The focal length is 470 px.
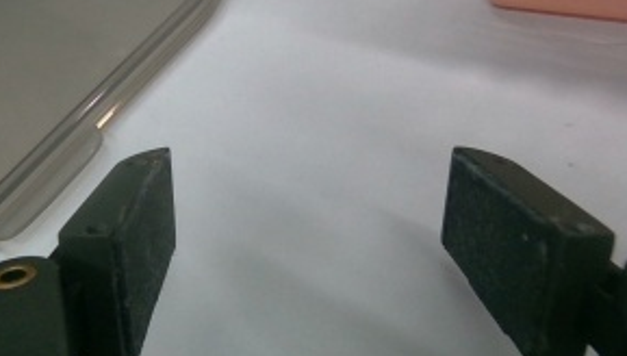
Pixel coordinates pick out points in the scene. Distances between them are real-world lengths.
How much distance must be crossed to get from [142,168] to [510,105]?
104mm

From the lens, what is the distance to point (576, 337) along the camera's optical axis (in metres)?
0.072

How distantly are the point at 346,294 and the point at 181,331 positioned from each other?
4.0cm

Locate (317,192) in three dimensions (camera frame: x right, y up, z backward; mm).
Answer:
(1, -4, -129)

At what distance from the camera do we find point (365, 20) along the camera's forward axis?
0.545 feet

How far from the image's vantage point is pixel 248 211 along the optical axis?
129 millimetres

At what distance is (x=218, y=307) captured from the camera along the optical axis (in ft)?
0.376

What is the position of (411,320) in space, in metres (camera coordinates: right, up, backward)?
(0.021, -0.031, -0.108)

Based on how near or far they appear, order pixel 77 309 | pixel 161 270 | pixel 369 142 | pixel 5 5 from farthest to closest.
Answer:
pixel 5 5 → pixel 369 142 → pixel 161 270 → pixel 77 309

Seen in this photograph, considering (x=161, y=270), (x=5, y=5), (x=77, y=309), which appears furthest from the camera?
(x=5, y=5)

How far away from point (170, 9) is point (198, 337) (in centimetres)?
12.8

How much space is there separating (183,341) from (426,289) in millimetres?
58

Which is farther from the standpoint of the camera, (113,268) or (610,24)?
(610,24)

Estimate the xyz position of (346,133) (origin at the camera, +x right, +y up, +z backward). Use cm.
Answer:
(0.9, 1.3, -13.9)

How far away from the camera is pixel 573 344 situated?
0.236ft

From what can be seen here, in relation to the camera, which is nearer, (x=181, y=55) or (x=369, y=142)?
(x=369, y=142)

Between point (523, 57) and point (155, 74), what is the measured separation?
12.2 cm

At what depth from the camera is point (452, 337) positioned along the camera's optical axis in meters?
0.105

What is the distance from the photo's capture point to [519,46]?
15.0 centimetres

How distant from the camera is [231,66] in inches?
6.39

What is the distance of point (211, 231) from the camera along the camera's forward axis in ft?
0.415

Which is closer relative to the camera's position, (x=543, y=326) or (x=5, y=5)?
(x=543, y=326)

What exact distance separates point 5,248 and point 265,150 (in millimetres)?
81
